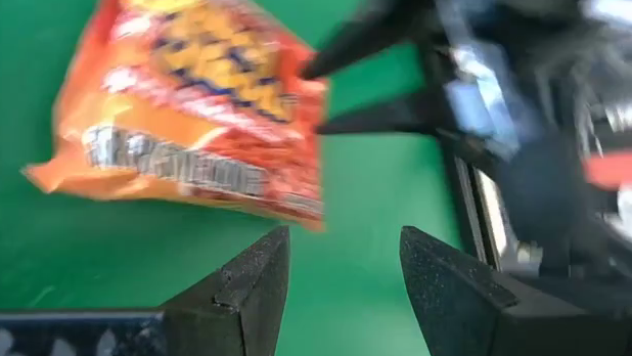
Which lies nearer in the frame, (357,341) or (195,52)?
(195,52)

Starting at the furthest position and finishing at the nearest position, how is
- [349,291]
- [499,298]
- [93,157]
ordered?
[349,291], [93,157], [499,298]

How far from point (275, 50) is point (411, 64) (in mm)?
239

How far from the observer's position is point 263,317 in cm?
7.3

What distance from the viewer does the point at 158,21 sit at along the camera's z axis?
0.437 ft

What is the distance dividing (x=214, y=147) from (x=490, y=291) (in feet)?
0.381

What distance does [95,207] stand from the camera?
0.458 feet

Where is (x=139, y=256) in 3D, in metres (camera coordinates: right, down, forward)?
(-0.081, 0.036, 0.150)

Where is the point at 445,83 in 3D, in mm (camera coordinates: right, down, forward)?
(51, -37, 129)

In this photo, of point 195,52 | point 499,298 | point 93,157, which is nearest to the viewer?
point 499,298

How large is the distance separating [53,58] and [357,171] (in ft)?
0.673

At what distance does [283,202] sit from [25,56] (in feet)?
0.395

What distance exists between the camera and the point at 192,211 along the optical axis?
17.1cm

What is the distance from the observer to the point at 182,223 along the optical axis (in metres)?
0.166

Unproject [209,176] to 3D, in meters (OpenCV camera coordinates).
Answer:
(-0.045, -0.001, 0.140)

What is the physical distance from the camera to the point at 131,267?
14.7 centimetres

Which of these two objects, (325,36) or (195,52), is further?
(325,36)

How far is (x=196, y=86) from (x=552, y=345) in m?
0.141

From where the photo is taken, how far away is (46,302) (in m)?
0.125

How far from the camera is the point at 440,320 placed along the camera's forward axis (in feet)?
0.257

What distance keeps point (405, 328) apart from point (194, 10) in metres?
0.298

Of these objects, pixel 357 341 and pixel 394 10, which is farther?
pixel 357 341

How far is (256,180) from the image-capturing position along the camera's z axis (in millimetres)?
157
